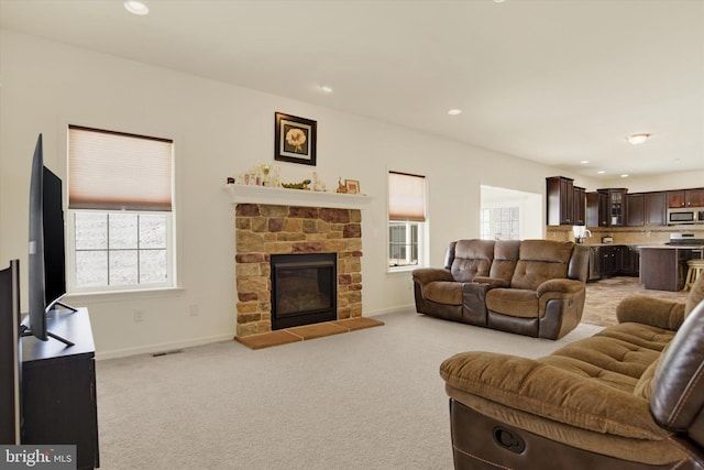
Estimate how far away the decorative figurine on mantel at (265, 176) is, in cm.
432.0
